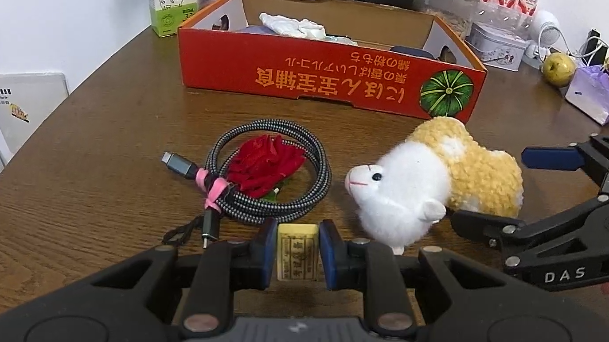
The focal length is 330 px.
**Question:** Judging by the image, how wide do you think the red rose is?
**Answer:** Best guess: 4.2 cm.

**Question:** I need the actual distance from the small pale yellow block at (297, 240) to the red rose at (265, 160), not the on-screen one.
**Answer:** It comes to 8.4 cm.

